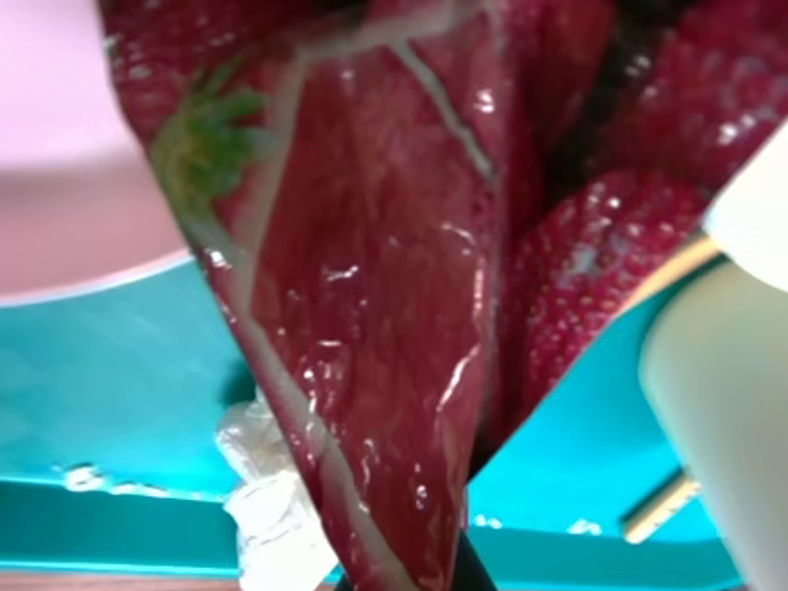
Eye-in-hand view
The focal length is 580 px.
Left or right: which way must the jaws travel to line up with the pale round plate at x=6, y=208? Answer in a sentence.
Relative to my fingers, the pale round plate at x=6, y=208 is on my left.

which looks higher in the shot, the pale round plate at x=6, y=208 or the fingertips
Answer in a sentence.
In the shot, the pale round plate at x=6, y=208 appears higher than the fingertips.

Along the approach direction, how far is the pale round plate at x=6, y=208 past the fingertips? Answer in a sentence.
Along the tool axis, the pale round plate at x=6, y=208 sits beyond the tool tip by 2.2 centimeters.

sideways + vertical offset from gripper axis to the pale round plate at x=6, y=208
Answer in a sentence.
To center the pale round plate at x=6, y=208 on the tool axis, the gripper moves 6.7 centimeters to the left and 4.8 centimeters up.

